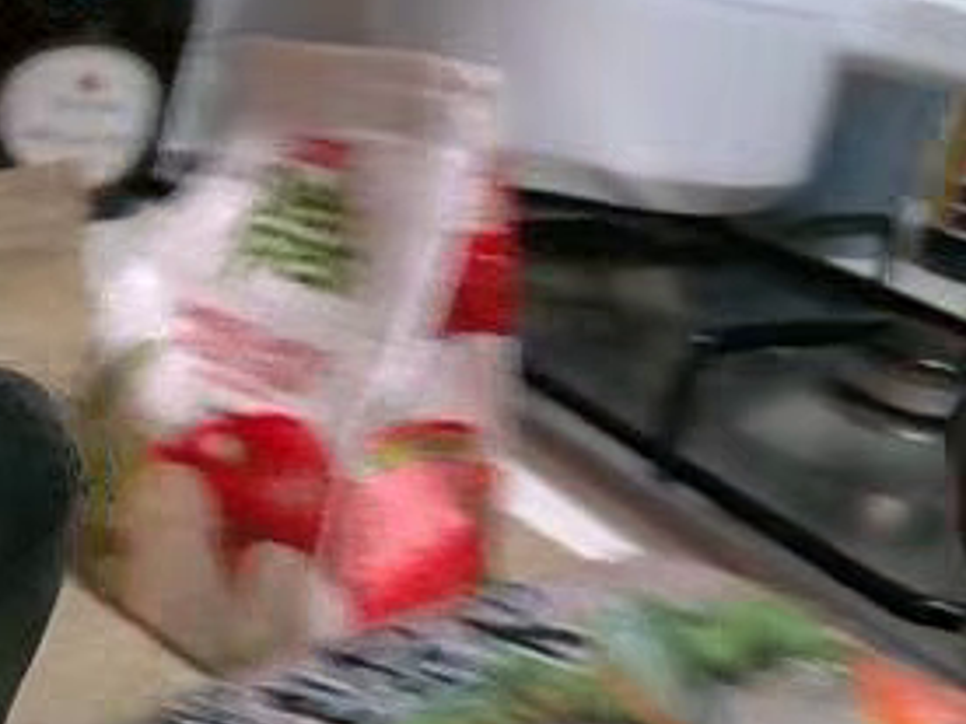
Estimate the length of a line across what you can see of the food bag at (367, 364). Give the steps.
True span ≈ 7.8 cm
Opposite edges: (98, 342), (513, 376)
Apparent span = sqrt((513 - 98)^2 + (376 - 342)^2) = 416 px
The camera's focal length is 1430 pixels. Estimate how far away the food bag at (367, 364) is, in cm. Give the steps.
Distance = focal length * true span / apparent span = 1430 * 7.8 / 416 = 26.8 cm
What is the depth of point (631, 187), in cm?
49.3
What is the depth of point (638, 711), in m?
0.223
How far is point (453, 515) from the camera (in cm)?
25.8
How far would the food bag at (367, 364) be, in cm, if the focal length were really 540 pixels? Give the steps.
Distance = focal length * true span / apparent span = 540 * 7.8 / 416 = 10.1 cm
